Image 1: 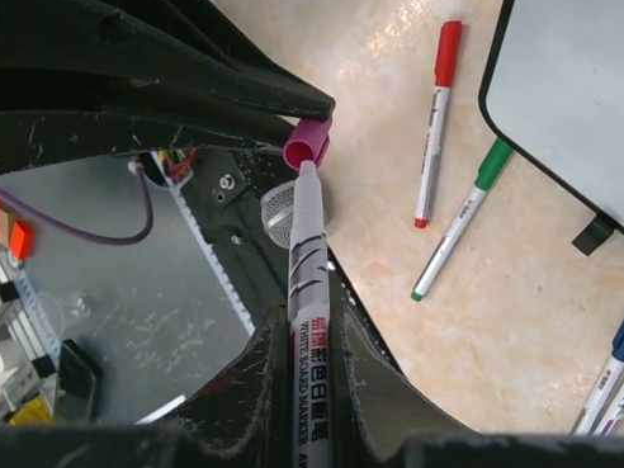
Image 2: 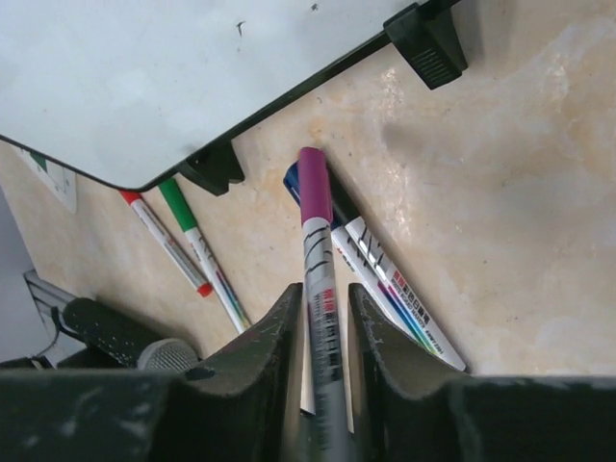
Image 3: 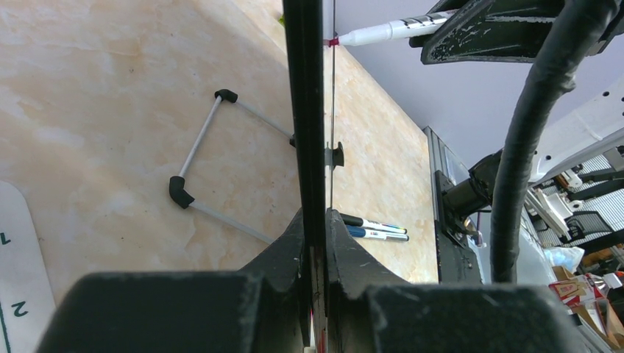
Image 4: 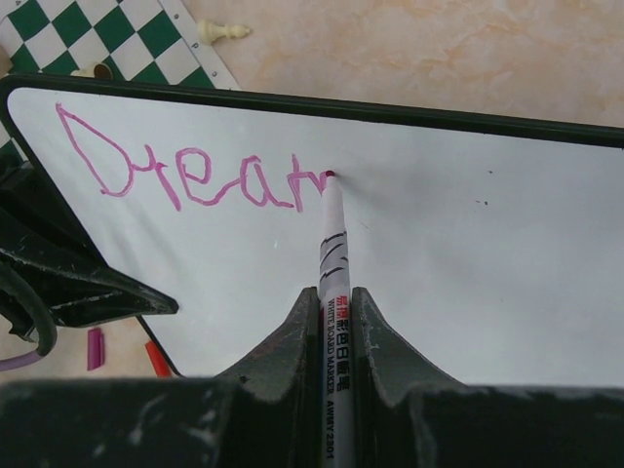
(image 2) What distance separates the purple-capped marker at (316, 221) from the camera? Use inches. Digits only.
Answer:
5.8
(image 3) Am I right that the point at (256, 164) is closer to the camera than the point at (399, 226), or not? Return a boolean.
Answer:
True
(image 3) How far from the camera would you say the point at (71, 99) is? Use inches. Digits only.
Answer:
8.5
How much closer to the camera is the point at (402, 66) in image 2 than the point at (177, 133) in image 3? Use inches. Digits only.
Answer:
3.6
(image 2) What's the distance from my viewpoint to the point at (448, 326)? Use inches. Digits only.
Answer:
8.0
